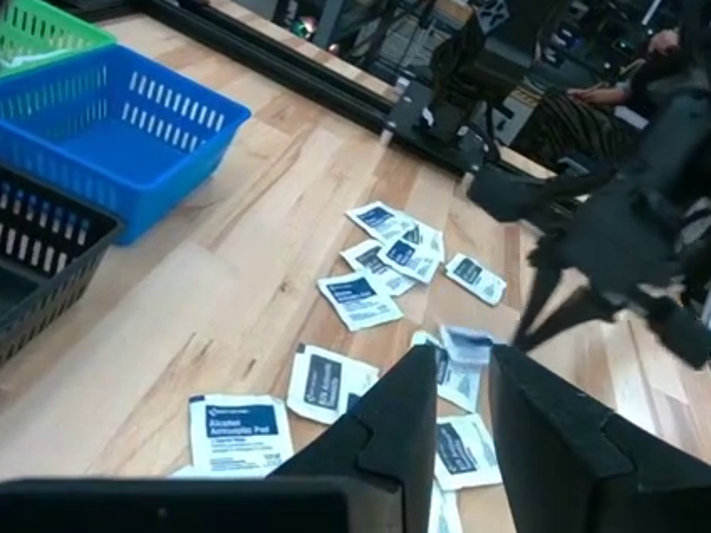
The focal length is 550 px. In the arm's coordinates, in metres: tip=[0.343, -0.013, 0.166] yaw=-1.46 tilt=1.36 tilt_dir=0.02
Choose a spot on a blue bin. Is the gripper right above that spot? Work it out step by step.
Blue bin: at (98, 121)
Where the gripper would land: below the image
Gap right in the image ≈ -0.214 m
Gap up in the image ≈ 0.322 m
Image right, in the arm's axes = (cos(yaw), sin(yaw)) = (cos(-1.46), sin(-1.46)) = (0.111, -0.994)
Image up, in the arm's axes = (-sin(yaw), cos(yaw)) = (0.994, 0.111)
Move = gap right · image right + gap up · image up = -0.214 · (0.111, -0.994) + 0.322 · (0.994, 0.111) = (0.296, 0.248) m
Goal = tip + move = (0.343, -0.013) + (0.296, 0.248) = (0.639, 0.235) m
Length of the move = √(0.296² + 0.248²) = 0.386 m
Lined up (within 0.02 m)? 0.386 ≥ 0.02, so no
